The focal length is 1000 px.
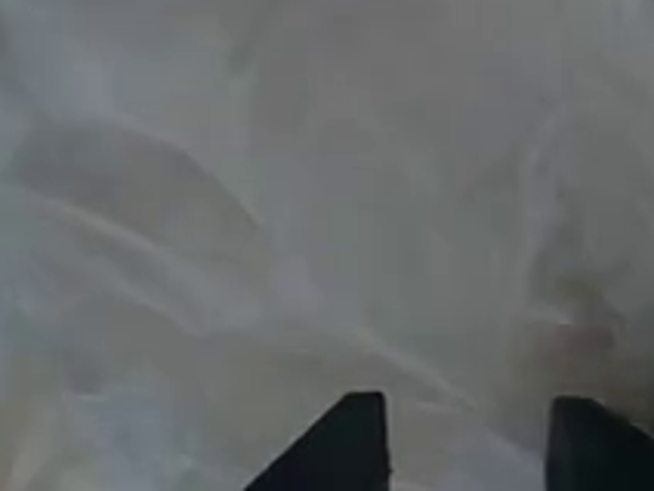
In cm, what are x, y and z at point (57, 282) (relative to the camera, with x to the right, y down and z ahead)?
(-4.9, 0.7, 18.5)

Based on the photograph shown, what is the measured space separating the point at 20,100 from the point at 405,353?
0.301 feet

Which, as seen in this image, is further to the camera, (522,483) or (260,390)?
(260,390)

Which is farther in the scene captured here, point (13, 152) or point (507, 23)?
point (13, 152)

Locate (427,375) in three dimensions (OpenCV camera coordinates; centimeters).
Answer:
(1.3, 1.7, 12.8)

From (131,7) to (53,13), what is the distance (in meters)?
0.021

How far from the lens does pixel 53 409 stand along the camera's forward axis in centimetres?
19.4

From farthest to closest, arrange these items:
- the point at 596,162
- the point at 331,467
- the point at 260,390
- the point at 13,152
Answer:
the point at 13,152
the point at 260,390
the point at 596,162
the point at 331,467

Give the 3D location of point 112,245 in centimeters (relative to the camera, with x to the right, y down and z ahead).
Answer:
(-3.6, 0.0, 17.0)

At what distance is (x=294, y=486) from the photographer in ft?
0.262

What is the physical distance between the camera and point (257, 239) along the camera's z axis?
0.145 meters

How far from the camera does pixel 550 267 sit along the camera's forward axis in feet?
0.367

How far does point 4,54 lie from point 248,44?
0.064m

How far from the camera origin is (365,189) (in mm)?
129

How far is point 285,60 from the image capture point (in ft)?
0.439

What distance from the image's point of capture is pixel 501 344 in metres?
0.118

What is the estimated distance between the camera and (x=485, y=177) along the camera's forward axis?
0.116m

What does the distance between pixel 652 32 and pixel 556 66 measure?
11 millimetres

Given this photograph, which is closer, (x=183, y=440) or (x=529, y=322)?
(x=529, y=322)

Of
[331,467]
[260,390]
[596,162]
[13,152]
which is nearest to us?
[331,467]

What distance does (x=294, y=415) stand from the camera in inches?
5.77

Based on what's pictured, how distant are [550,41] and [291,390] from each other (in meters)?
0.065

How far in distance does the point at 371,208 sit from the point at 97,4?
2.44 inches
